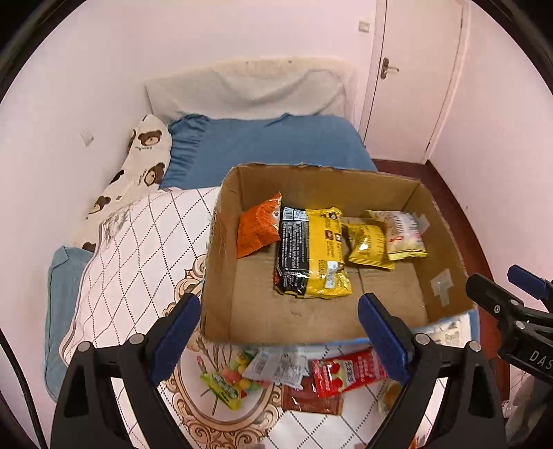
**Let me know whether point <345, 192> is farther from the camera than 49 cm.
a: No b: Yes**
a

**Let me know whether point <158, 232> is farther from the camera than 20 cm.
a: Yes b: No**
a

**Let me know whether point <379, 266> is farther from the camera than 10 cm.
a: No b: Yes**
b

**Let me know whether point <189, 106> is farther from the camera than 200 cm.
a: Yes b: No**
b

